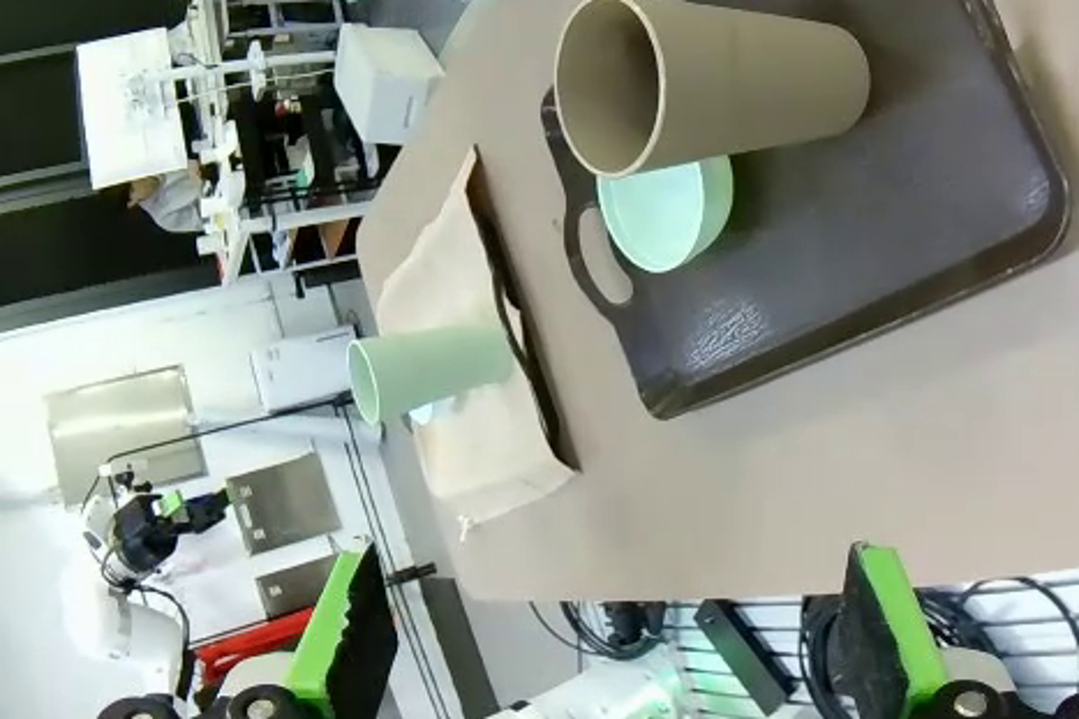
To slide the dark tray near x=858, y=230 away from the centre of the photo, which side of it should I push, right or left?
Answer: Left.
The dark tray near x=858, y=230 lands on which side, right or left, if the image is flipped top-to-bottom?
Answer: Right.
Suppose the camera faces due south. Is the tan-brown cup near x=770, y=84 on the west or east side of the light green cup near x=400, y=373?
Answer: West.
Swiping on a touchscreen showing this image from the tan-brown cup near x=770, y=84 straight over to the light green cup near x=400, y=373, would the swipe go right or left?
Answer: Left.
